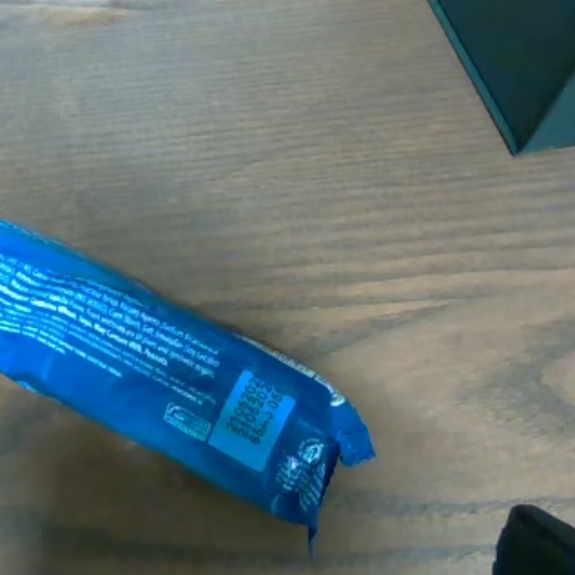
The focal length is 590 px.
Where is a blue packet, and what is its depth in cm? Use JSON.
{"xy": [205, 396], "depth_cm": 16.5}
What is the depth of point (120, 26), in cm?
28.2
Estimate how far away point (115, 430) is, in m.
0.18
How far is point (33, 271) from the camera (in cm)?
18.1
